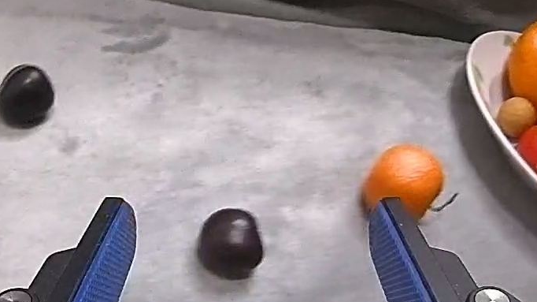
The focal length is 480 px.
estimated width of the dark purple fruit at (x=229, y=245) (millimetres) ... 23
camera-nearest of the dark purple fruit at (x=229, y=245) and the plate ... dark purple fruit
